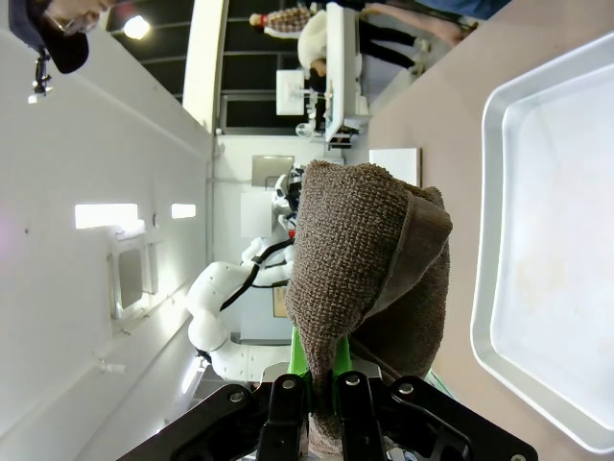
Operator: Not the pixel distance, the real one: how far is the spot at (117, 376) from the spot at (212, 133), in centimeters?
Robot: 381.0 cm or so.
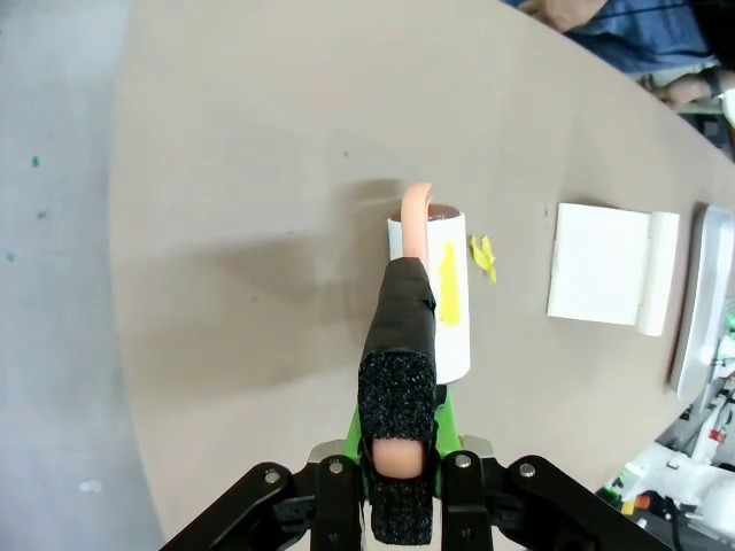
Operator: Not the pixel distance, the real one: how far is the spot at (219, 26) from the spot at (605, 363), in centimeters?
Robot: 50.6 cm or so.
